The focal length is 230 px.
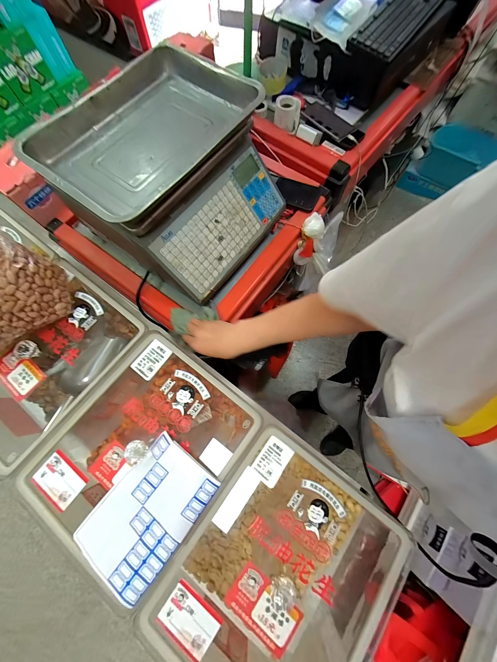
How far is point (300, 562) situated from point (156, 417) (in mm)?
276

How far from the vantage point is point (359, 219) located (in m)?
1.08

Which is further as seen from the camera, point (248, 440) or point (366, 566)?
point (366, 566)

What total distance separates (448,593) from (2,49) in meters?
3.02

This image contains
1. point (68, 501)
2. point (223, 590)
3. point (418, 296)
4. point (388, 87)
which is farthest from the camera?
point (388, 87)

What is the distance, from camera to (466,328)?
15.3 centimetres

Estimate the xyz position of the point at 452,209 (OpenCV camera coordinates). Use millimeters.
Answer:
(139, -83, 156)

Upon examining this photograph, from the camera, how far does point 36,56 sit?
4.336ft

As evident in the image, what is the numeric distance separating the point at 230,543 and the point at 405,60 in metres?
1.14

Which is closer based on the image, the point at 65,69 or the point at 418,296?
the point at 418,296

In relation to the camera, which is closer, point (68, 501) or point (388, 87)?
point (68, 501)

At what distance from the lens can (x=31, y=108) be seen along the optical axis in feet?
4.71

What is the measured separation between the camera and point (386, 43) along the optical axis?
19.25 inches

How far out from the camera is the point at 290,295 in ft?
2.61

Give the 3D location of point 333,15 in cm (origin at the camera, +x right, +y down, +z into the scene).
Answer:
(18.1, -67.8, 49.1)

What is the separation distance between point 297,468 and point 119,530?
286mm

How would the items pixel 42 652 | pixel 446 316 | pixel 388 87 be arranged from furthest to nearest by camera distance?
1. pixel 42 652
2. pixel 388 87
3. pixel 446 316

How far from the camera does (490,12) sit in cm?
69.4

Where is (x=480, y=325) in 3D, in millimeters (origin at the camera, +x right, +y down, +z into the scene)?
(148, -3, 146)

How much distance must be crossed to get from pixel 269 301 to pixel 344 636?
4.119 feet

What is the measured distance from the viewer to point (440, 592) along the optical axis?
26.63 inches

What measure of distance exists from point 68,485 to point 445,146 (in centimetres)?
176.1

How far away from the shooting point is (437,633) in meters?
0.65
